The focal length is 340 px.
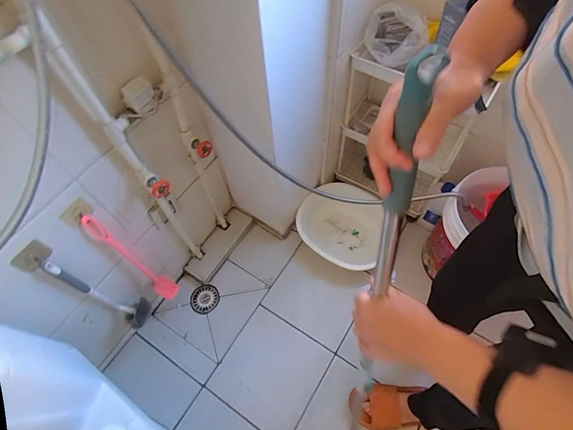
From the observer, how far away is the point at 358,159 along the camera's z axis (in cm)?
144.6

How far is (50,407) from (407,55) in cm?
106.0

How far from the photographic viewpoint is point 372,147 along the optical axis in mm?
332

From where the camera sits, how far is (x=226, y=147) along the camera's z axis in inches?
42.25

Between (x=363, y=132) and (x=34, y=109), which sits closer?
(x=34, y=109)

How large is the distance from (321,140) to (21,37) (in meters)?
0.80

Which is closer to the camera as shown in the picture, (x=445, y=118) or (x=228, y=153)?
(x=445, y=118)

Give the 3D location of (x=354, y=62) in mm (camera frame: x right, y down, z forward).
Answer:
(182, -411, 909)

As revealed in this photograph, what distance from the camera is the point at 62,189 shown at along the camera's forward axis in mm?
693

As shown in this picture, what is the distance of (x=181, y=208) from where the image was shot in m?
1.06

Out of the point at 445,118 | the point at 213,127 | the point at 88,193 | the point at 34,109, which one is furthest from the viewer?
the point at 213,127

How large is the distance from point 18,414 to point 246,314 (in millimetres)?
705

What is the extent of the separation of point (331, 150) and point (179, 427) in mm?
998

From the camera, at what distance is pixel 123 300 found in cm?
100.6

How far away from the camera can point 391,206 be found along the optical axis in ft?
1.16

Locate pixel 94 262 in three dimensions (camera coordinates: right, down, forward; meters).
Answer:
(-0.492, 0.122, 0.877)

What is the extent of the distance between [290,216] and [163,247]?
1.498 ft

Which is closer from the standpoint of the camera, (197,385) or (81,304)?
(81,304)

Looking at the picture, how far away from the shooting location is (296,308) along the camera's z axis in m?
1.19

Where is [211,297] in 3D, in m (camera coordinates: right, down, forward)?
(-0.269, 0.298, 1.227)

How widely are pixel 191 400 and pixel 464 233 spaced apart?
3.138ft

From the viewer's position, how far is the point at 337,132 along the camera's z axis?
1.14 m

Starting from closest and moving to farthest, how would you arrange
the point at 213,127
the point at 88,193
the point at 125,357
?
the point at 88,193 → the point at 213,127 → the point at 125,357
